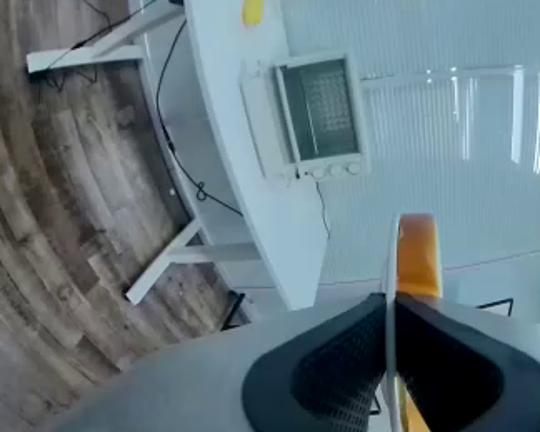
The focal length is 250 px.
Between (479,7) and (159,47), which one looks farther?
(159,47)

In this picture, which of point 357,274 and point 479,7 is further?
point 357,274

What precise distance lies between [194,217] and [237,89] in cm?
107.2

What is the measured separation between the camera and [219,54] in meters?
0.54

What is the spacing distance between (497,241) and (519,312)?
91.3 centimetres

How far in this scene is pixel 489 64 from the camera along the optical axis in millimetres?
637

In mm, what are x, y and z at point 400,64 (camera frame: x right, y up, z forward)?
(487, 618, 799)

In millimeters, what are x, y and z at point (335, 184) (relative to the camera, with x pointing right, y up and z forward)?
(312, 151, 1202)

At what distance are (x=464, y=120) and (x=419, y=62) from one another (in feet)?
1.12

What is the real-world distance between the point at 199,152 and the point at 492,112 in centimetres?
144.0

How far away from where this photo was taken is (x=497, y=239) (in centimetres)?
104.5

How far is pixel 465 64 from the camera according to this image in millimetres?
683

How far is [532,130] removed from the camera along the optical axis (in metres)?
0.68

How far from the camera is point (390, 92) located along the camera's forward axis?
0.88 metres

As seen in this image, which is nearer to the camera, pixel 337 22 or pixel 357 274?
pixel 337 22

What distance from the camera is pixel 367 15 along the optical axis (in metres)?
0.75

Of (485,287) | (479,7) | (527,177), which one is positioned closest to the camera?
(479,7)

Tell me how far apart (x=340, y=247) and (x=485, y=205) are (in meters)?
0.84

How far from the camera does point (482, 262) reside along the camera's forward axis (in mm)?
1156

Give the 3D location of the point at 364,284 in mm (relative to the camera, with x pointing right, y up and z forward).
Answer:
(553, -443, 1495)

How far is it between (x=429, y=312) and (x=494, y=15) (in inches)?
48.45

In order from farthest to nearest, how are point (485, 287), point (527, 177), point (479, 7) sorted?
1. point (485, 287)
2. point (527, 177)
3. point (479, 7)

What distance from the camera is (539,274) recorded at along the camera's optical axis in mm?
1065
